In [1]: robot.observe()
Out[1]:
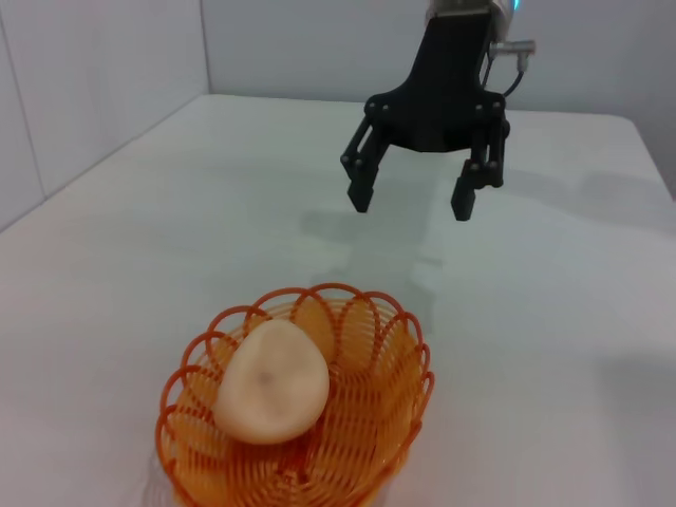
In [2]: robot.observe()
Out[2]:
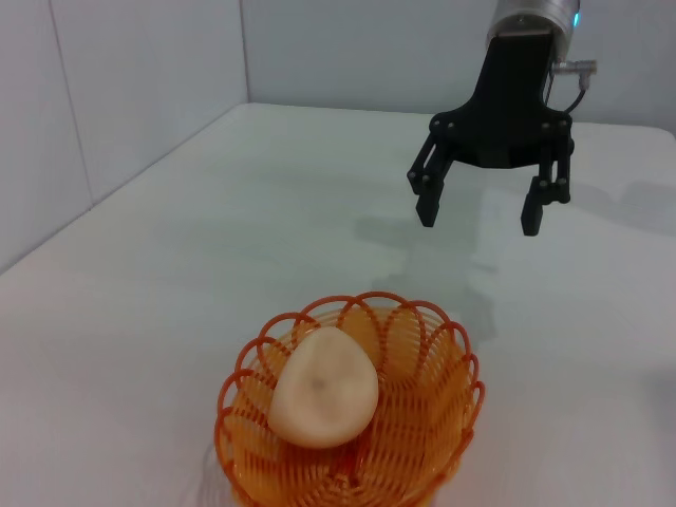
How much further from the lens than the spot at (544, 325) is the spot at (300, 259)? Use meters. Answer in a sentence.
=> The difference in camera distance, the spot at (300, 259) minus the spot at (544, 325), is 0.086 meters.
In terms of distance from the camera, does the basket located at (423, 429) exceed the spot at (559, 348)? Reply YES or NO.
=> NO.
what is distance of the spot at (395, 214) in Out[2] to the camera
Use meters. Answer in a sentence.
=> The estimated depth of the spot at (395, 214) in Out[2] from the camera is 0.622 meters.
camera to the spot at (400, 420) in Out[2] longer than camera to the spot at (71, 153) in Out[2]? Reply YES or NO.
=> NO.
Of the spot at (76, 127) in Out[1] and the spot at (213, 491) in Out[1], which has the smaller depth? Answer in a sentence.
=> Of the spot at (213, 491) in Out[1] and the spot at (76, 127) in Out[1], the one nearer the lens is the spot at (213, 491) in Out[1].
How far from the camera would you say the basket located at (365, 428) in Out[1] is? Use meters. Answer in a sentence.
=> Judging by eye, the basket located at (365, 428) in Out[1] is 0.357 meters from the camera.
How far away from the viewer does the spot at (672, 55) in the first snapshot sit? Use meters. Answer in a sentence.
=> Judging by eye, the spot at (672, 55) in the first snapshot is 0.789 meters from the camera.
